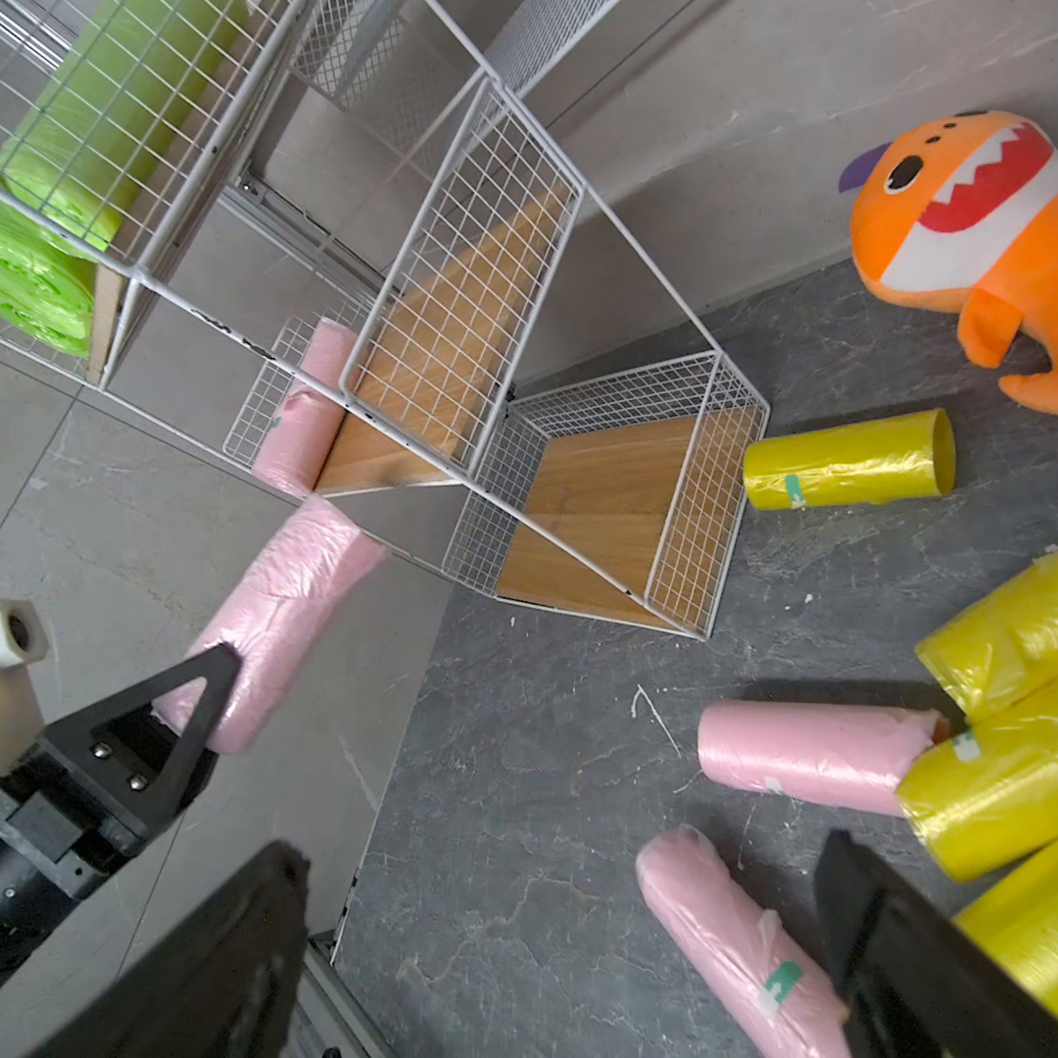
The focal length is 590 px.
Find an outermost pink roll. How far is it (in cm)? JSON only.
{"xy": [737, 945], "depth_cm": 31.8}
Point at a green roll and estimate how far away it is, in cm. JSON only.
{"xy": [96, 134], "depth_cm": 23.1}
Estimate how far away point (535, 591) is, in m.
0.63
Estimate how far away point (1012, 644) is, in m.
0.28
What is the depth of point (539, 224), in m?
0.36
